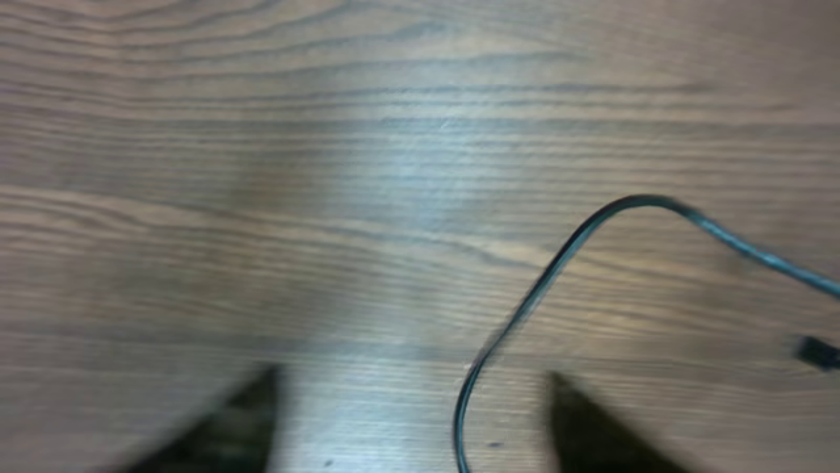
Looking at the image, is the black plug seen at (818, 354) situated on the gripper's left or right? Right
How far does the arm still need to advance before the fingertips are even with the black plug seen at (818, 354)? About 0.187 meters
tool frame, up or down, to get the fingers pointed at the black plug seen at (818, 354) Down
